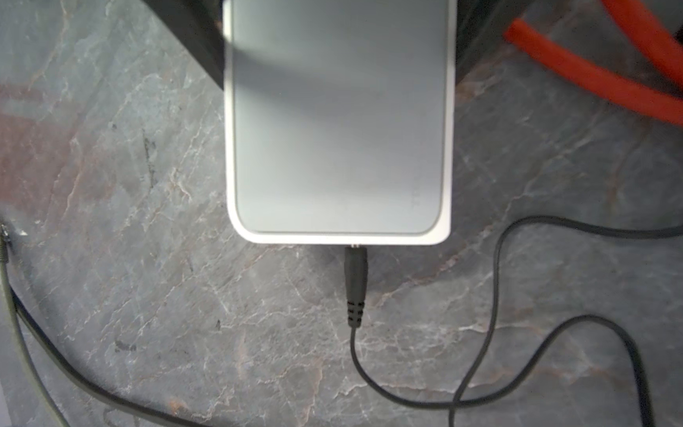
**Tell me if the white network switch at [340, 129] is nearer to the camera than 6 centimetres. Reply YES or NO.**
NO

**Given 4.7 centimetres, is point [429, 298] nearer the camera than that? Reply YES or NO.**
NO

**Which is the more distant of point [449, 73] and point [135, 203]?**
Probably point [135, 203].

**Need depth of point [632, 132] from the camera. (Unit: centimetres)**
8.1 centimetres from the camera.

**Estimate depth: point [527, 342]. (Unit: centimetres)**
9.5 centimetres or so.

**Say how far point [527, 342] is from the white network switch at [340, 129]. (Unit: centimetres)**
Just about 9.8 centimetres.

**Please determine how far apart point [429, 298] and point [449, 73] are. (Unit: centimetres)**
It comes to 7.7 centimetres.

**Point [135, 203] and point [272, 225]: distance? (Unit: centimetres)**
I get 15.6 centimetres.

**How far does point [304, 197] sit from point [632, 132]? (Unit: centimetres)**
About 10.3 centimetres.

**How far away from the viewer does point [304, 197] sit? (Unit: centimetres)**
Depth: 7.8 centimetres.

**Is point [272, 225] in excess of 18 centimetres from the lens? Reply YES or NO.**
NO

